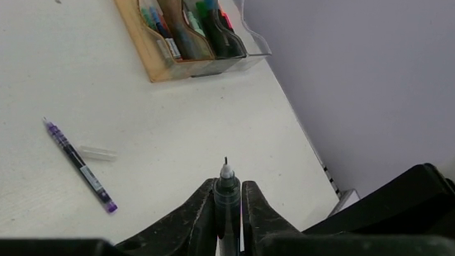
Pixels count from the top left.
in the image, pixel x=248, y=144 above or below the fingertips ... Above.
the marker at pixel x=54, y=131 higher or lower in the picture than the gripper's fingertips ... Higher.
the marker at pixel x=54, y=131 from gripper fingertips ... 27.3 centimetres.
